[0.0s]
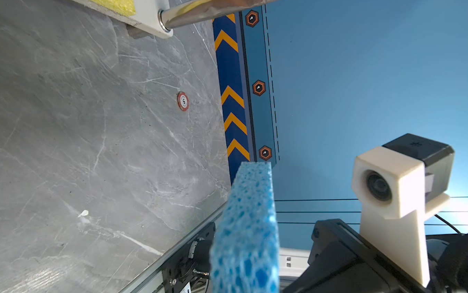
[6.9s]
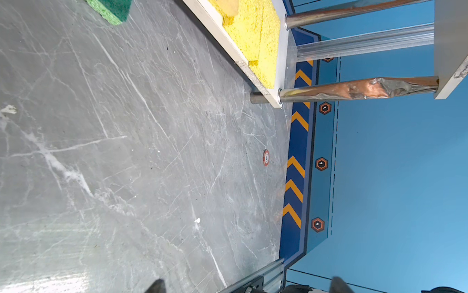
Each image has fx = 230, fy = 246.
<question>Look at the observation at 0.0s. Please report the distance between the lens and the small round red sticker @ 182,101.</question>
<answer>52.5 cm</answer>
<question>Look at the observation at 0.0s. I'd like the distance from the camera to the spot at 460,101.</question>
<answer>55.3 cm</answer>
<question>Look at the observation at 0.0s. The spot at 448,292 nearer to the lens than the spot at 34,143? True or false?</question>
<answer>True</answer>
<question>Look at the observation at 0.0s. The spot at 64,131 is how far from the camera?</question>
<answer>29.6 cm</answer>
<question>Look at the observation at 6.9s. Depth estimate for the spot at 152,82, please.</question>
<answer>28.1 cm</answer>
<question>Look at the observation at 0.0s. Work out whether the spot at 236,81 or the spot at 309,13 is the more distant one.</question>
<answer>The spot at 236,81</answer>
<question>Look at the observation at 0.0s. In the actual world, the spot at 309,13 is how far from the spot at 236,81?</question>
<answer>28.0 cm</answer>
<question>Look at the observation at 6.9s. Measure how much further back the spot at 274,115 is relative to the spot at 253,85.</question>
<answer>13.5 cm</answer>
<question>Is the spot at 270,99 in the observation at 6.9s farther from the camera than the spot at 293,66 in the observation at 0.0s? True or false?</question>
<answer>False</answer>
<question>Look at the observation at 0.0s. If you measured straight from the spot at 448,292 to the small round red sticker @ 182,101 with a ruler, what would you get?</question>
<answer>49.7 cm</answer>
